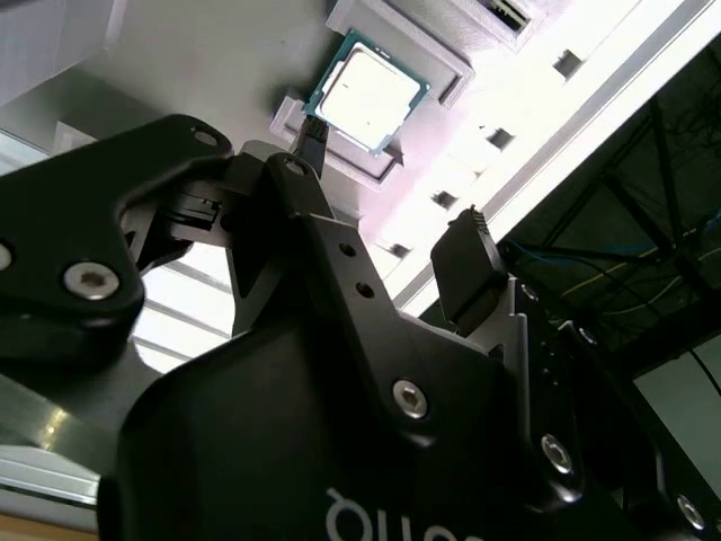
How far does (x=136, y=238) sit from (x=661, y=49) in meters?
0.210

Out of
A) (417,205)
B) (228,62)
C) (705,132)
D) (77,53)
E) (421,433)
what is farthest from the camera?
(705,132)

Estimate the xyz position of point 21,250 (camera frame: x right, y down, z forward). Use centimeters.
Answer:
(-4.5, -0.2, 6.0)

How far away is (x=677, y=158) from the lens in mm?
1103

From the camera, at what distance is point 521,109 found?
7.84 inches

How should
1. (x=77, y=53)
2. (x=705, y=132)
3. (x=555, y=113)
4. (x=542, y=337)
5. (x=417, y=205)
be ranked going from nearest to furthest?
1. (x=542, y=337)
2. (x=77, y=53)
3. (x=555, y=113)
4. (x=417, y=205)
5. (x=705, y=132)

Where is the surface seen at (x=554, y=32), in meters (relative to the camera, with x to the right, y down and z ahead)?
(0.079, -0.095, 0.178)

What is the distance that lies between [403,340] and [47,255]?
2.20 inches

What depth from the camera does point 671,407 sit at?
112.6 centimetres

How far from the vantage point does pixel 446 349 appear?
0.302 ft

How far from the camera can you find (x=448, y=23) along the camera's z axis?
0.170m

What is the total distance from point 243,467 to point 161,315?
0.832 ft

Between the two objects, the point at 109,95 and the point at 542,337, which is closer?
the point at 542,337

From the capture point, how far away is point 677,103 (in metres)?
1.016

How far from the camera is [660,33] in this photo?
0.177 m

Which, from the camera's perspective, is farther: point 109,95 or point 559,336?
point 109,95

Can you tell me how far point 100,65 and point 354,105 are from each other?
0.345 ft

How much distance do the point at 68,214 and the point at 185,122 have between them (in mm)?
45

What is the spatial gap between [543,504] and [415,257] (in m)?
0.190

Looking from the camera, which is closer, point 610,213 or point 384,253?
point 384,253

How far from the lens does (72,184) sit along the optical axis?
74 millimetres

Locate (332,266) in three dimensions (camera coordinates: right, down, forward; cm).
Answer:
(-0.5, 0.0, 8.5)

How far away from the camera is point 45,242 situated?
0.063 meters
